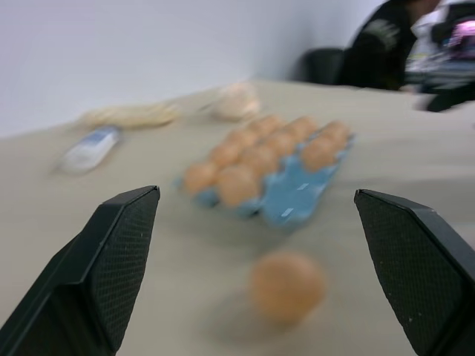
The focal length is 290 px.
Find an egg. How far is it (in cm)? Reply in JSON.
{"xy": [238, 185], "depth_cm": 25.1}
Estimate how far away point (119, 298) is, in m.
0.069
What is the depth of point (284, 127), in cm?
40.8
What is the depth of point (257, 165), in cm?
28.5
